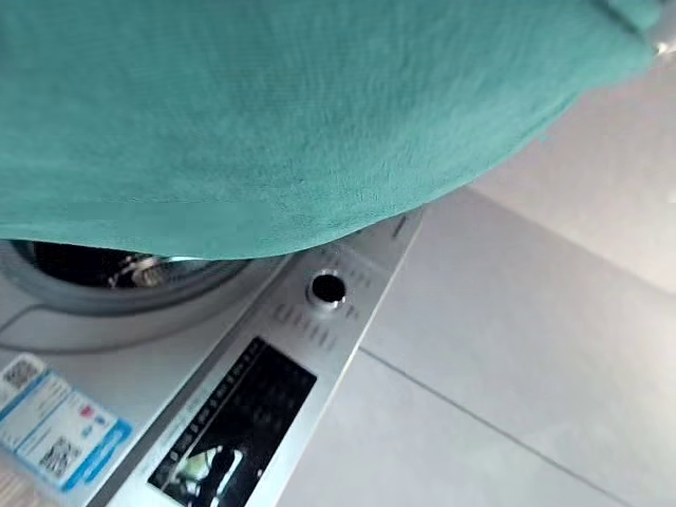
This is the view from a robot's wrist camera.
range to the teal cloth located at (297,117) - 1.9 inches
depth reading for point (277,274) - 15.5 inches
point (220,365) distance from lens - 12.5 inches
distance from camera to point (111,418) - 10.8 inches
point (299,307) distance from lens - 14.8 inches
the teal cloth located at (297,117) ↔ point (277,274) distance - 14.0 inches
